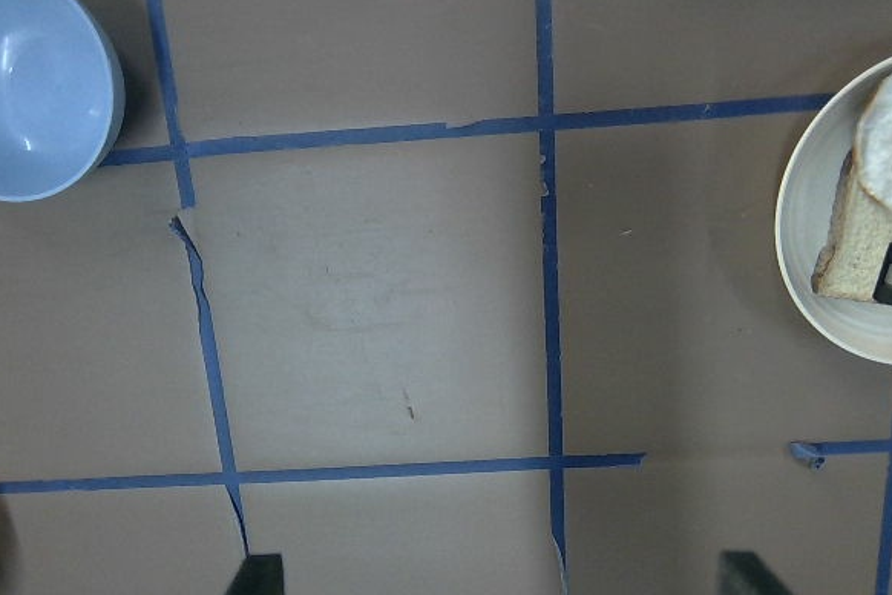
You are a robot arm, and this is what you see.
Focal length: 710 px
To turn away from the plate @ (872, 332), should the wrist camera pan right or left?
left
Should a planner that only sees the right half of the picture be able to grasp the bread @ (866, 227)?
yes
